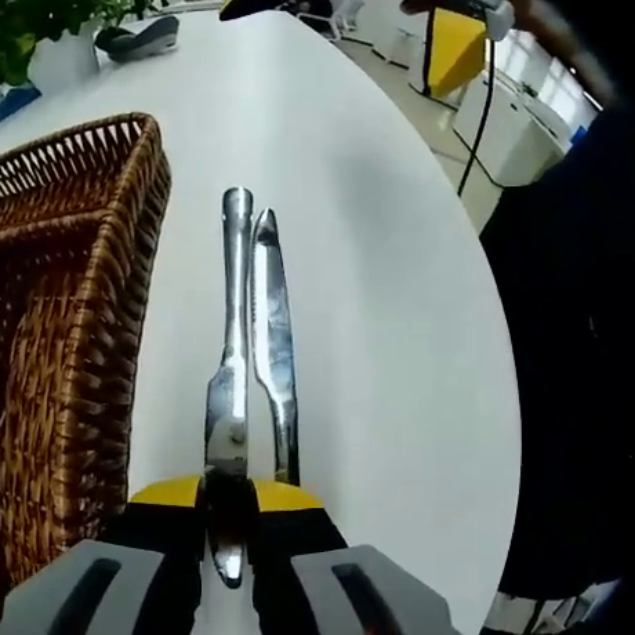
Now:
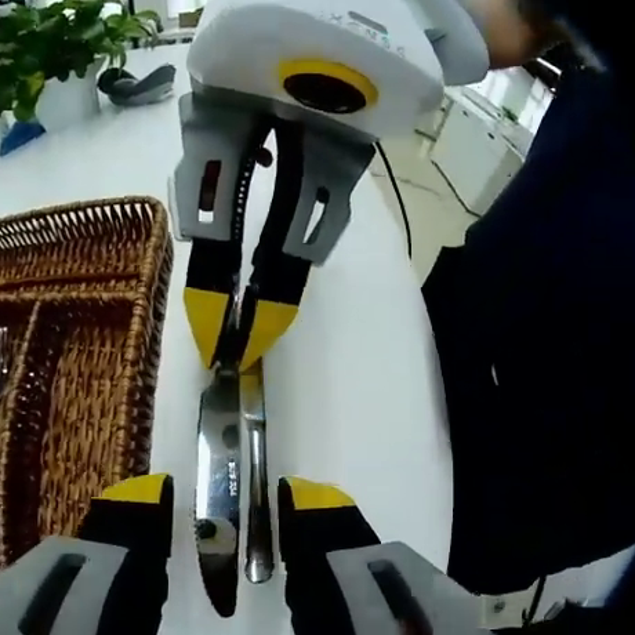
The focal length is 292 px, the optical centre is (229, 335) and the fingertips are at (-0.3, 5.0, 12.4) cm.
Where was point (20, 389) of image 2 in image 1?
out of view
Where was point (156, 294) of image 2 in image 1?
[142, 221]
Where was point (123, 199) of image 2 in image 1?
[107, 120]
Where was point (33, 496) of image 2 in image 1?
out of view
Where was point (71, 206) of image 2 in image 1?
[47, 138]
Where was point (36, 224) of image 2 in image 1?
[12, 167]
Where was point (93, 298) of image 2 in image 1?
[53, 227]
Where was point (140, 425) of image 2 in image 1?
[109, 403]
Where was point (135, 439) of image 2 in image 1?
[100, 424]
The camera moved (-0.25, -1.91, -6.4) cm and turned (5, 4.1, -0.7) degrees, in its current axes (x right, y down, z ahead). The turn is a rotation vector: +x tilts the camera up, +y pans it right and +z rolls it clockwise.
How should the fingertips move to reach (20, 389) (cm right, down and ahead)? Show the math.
Match in image 1: out of view, so can't triangulate
Estimated depth ≈ 15.2 cm
Right of the camera ≈ -13.6 cm
Down from the camera ≈ 3.5 cm
From the fingertips = (right, down, depth) − fingertips = (-13.6, 3.5, 15.2) − (-0.3, 5.0, 12.4) = (-13.3, -1.5, 2.8) cm
Would closing now pinch that exact spot? no
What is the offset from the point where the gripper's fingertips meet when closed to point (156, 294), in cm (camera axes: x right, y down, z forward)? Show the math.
Match in image 1: (142, 221)
Lens distortion: too large to triangulate
Estimated depth ≈ 20.3 cm
Right of the camera = (x − centre x) × depth ÷ focal length = (156 − 229) × 20.3 ÷ 292 = -5.1 cm
Down from the camera = (y − centre y) × depth ÷ focal length = (294 − 335) × 20.3 ÷ 292 = -2.9 cm
From the fingertips = (right, down, depth) − fingertips = (-5.1, -2.9, 20.3) − (-0.3, 5.0, 12.4) = (-4.8, -7.9, 7.9) cm
Would closing now pinch that exact spot? no
